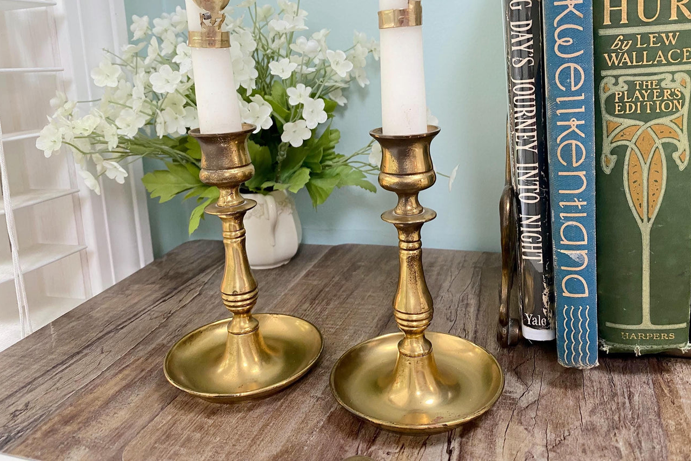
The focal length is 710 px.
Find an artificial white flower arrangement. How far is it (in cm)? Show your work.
Position in the image: (264, 91)
Edge pixels: (44, 129), (367, 81)
Apparent span = sqrt((367 - 44)^2 + (129 - 81)^2) = 327 px
Actual span ≈ 22.2 cm
Depth = focal length * actual span / apparent span = 710 * 22.2 / 327 = 48.2 cm
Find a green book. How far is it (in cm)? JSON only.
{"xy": [646, 138], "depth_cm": 34.3}
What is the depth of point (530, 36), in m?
0.347
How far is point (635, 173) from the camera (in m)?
0.346
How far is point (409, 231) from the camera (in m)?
0.313
